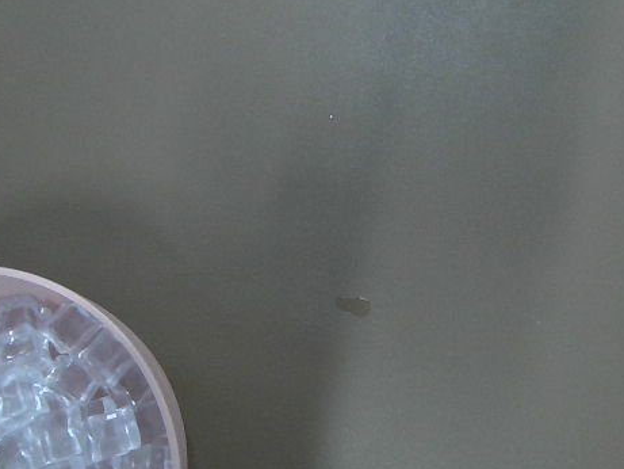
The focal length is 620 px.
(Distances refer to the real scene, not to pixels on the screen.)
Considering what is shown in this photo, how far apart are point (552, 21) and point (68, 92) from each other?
0.308m

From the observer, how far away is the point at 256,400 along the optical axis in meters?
0.375

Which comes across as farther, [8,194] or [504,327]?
[8,194]

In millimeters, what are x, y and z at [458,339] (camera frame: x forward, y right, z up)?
(371, 88, -63)

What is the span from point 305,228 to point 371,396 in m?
0.109

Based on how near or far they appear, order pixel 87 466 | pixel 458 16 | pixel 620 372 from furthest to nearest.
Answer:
pixel 458 16, pixel 620 372, pixel 87 466

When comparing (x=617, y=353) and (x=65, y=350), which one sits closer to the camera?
(x=65, y=350)

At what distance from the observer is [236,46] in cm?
40.0

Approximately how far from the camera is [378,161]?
386mm

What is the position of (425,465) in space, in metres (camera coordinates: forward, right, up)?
(0.365, 0.067, -0.137)

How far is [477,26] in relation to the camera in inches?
15.40

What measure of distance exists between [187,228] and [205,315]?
0.180 feet

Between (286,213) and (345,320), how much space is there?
7.5 cm

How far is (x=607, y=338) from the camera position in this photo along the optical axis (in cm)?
36.5

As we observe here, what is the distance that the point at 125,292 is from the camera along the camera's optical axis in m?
0.389

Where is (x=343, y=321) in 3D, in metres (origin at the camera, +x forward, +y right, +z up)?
(0.377, 0.019, -0.053)

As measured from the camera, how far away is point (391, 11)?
396 mm

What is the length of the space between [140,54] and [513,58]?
23.5cm

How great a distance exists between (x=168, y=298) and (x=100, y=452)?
99 millimetres

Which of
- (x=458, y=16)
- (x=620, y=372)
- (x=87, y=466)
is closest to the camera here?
(x=87, y=466)

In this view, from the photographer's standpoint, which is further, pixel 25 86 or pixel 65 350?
pixel 25 86

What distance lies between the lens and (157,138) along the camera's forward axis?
397 millimetres

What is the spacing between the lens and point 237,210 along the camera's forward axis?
389 millimetres
